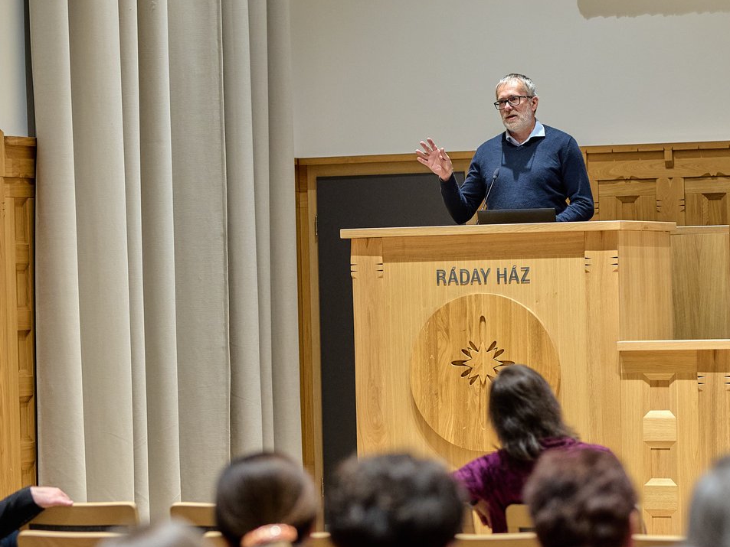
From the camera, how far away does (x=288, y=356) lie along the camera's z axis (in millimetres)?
15174

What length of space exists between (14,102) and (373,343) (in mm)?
2760

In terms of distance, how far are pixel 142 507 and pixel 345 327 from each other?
3.86m

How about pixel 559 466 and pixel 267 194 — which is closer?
pixel 559 466

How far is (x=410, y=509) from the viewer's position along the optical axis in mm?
3839

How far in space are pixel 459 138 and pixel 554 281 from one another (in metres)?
5.94

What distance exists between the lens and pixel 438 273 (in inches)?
371

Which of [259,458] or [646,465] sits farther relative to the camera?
[646,465]

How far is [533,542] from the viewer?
541 centimetres

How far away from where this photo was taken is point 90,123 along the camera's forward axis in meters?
11.7

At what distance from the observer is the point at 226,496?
4418 mm

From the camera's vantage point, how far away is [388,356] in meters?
9.56

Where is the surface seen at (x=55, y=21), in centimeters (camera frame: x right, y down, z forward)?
(-142, -116, 1136)

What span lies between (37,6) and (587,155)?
4.22m

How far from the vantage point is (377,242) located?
9.55 meters

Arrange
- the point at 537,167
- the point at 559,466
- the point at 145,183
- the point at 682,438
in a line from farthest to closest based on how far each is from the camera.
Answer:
the point at 145,183 → the point at 537,167 → the point at 682,438 → the point at 559,466

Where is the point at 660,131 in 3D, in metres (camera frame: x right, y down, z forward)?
(1.72, -0.83, 14.44)

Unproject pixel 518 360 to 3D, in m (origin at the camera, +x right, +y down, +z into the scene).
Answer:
(0.58, 0.33, 9.27)

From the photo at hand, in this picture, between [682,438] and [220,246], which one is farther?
[220,246]

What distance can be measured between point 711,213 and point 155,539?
37.0ft

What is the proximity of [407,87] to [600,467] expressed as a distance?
11270mm

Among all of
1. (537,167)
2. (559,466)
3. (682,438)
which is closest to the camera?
(559,466)

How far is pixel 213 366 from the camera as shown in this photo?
13.4 meters
